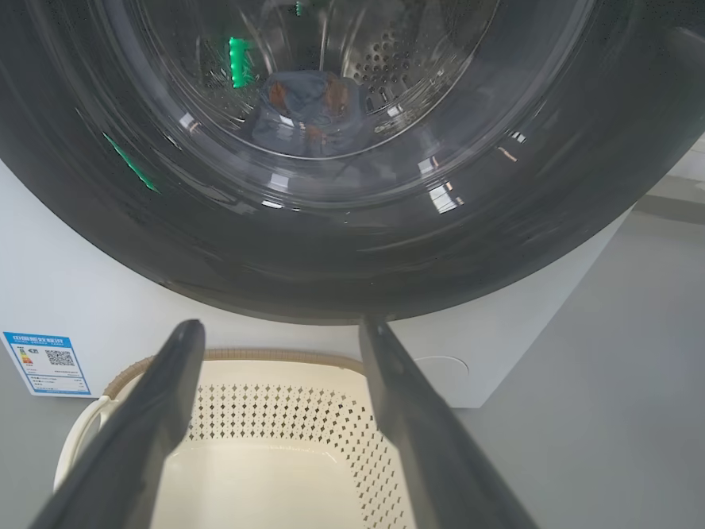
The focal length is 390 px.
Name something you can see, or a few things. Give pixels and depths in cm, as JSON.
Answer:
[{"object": "blue label sticker", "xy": [46, 363], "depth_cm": 36.3}, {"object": "white washing machine", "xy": [46, 275], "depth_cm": 29.6}, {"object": "washing machine door", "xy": [293, 252], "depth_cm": 30.1}]

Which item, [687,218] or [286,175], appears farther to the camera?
[687,218]

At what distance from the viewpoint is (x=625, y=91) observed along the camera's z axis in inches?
10.07

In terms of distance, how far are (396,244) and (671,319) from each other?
856 millimetres

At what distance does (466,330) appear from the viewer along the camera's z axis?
17.26 inches

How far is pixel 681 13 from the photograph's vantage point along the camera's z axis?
22.9cm

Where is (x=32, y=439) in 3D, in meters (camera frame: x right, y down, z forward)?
(-0.356, 0.198, 0.377)

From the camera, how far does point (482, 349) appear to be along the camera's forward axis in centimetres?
46.3

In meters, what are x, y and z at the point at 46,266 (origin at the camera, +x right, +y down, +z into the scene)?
(-0.260, 0.002, 0.291)

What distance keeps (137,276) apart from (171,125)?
0.453ft

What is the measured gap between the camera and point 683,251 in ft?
3.878

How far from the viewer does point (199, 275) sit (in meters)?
0.288

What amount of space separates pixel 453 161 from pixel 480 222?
5.3 cm

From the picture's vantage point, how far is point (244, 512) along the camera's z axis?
1.281ft

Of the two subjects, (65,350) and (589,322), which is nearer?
(65,350)

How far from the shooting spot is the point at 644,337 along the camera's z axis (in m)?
0.809

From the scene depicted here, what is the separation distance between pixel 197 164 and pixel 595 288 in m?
0.916
